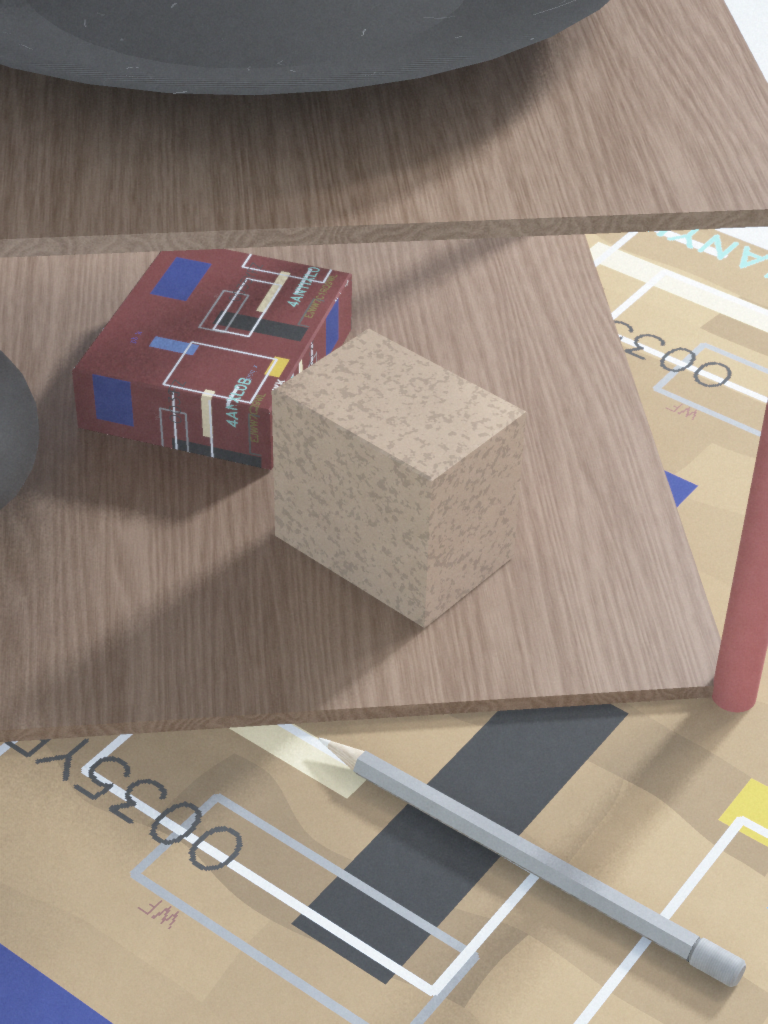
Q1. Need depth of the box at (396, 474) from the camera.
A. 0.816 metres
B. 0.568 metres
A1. B

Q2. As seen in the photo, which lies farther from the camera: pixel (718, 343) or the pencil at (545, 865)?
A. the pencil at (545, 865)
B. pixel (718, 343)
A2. B

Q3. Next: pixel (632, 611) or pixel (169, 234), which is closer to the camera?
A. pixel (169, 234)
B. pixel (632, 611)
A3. A

